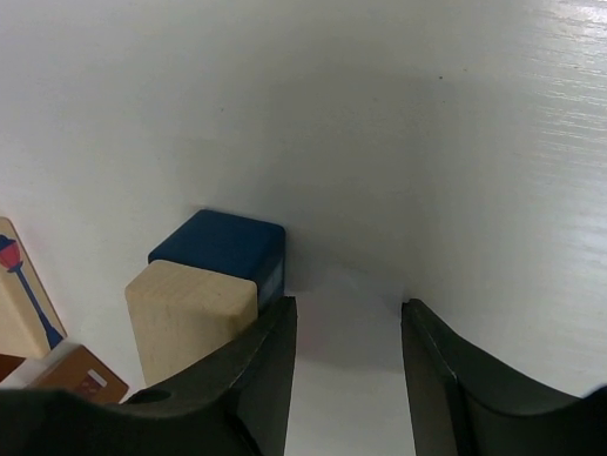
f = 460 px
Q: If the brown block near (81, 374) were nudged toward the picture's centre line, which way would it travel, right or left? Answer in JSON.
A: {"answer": "right"}
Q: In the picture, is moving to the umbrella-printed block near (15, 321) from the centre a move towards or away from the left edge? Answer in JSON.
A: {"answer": "towards"}
